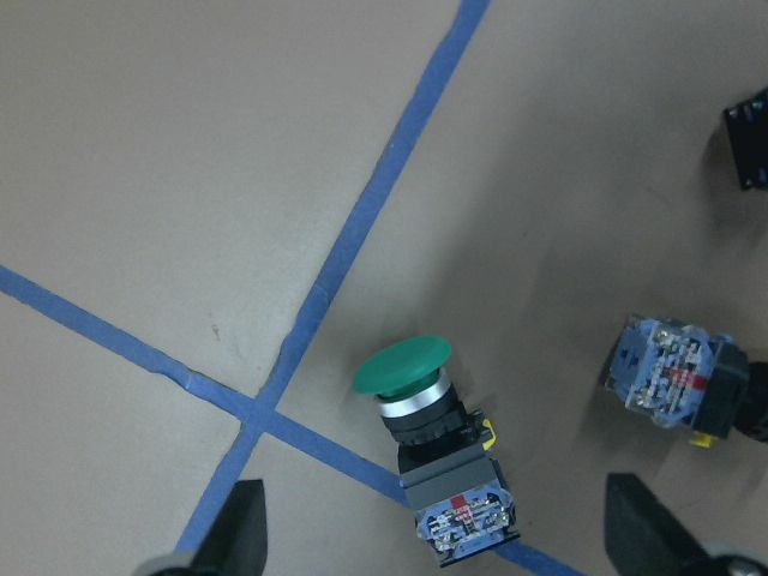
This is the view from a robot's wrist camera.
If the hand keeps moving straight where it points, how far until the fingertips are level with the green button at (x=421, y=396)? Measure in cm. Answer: 3.7 cm
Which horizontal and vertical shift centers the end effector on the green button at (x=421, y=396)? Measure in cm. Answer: left by 0.1 cm, then up by 1.6 cm
